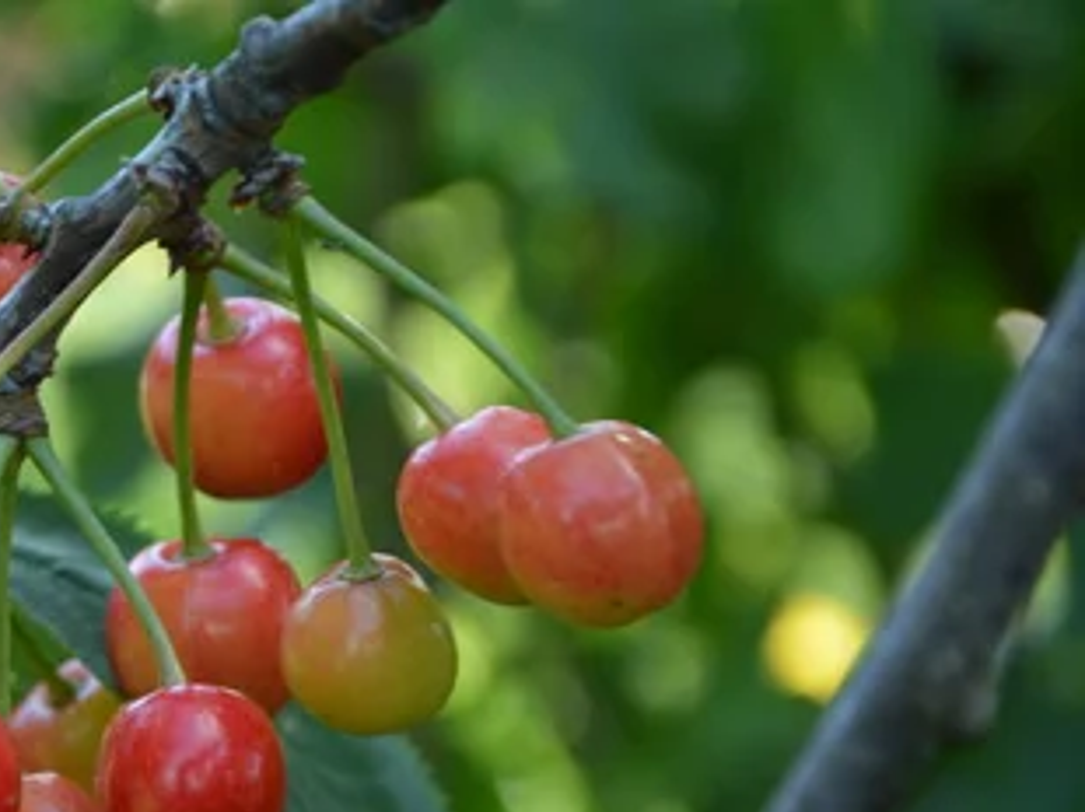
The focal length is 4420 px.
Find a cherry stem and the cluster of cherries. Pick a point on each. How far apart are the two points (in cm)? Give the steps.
Cherry stem: pixel (327, 407), depth ≈ 44.5 cm
Cluster of cherries: pixel (215, 603), depth ≈ 46.1 cm
Offset in the image plane ≈ 2.2 cm
Depth offset = 46.1 − 44.5 = 1.6 cm
Straight-line distance = √(offset in the image plane² + depth offset²) = √(2.2² + 1.6²) = 2.7 cm
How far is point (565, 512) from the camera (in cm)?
43.7
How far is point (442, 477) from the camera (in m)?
0.451
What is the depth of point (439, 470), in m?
0.451
